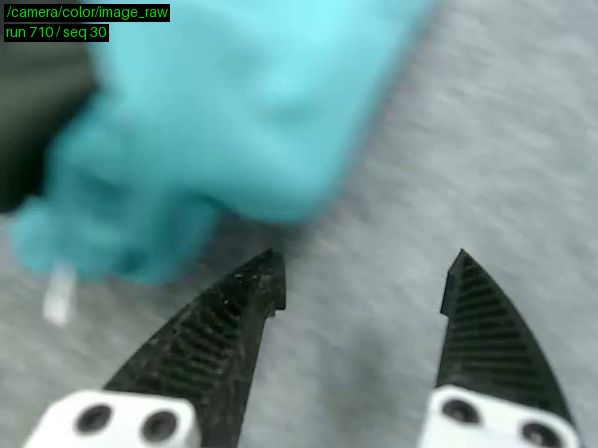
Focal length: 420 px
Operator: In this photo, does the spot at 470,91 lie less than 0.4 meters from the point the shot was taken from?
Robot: yep
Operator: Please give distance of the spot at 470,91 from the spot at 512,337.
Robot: It's about 0.119 meters.
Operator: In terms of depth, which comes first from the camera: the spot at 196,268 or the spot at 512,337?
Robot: The spot at 512,337 is the nearer one.
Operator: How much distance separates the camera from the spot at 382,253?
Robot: About 0.171 meters.
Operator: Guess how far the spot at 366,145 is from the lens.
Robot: 0.173 meters from the camera.
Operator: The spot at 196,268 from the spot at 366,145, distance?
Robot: It comes to 0.084 meters.
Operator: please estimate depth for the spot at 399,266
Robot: Around 0.172 meters.
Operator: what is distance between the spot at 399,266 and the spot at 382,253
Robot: Estimated: 0.009 meters.
